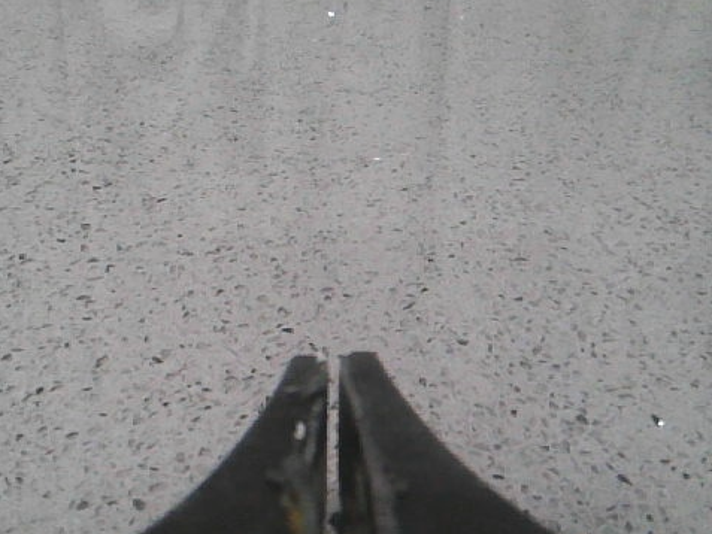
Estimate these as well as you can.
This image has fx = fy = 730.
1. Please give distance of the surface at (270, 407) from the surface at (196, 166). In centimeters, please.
18.4 centimeters
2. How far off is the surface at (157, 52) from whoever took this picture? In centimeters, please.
34.7 centimeters
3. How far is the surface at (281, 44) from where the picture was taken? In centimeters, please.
36.6 centimeters
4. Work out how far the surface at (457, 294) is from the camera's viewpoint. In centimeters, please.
21.4 centimeters
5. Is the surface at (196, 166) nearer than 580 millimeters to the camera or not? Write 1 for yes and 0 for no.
1
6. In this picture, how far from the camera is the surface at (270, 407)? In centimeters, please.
9.2 centimeters
